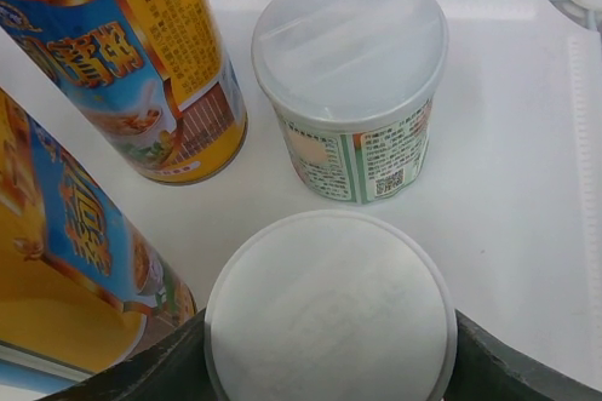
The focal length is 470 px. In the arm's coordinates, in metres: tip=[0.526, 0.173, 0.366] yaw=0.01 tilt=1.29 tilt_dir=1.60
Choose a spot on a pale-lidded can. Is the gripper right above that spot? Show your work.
Pale-lidded can: pixel (131, 46)
Going straight down, the gripper lands at: (330, 322)
Offset right in the picture ≈ -0.062 m
Offset up in the picture ≈ 0.080 m
Picture right, in the arm's axes = (cos(yaw), sin(yaw)) = (cos(0.01), sin(0.01)) = (1.000, 0.010)
Picture up, in the arm's axes = (-sin(yaw), cos(yaw)) = (-0.010, 1.000)
Move = offset right × picture right + offset up × picture up = -0.062 × (1.000, 0.010) + 0.080 × (-0.010, 1.000) = (-0.063, 0.079) m
Goal = tip + move = (0.526, 0.173) + (-0.063, 0.079) = (0.463, 0.252) m
Distance to move = √((-0.063)² + 0.079²) = 0.101 m
Lined up (within 0.02 m)? 0.101 ≥ 0.02, so no
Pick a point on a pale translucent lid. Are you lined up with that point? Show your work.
Pale translucent lid: pixel (351, 49)
Going straight down, the gripper lands at: (330, 322)
Offset right in the picture ≈ 0.008 m
Offset up in the picture ≈ 0.087 m
Picture right, in the arm's axes = (cos(yaw), sin(yaw)) = (cos(0.01), sin(0.01)) = (1.000, 0.010)
Picture up, in the arm's axes = (-sin(yaw), cos(yaw)) = (-0.010, 1.000)
Move = offset right × picture right + offset up × picture up = 0.008 × (1.000, 0.010) + 0.087 × (-0.010, 1.000) = (0.007, 0.087) m
Goal = tip + move = (0.526, 0.173) + (0.007, 0.087) = (0.533, 0.260) m
Distance to move = √(0.007² + 0.087²) = 0.087 m
Lined up (within 0.02 m)? 0.087 ≥ 0.02, so no
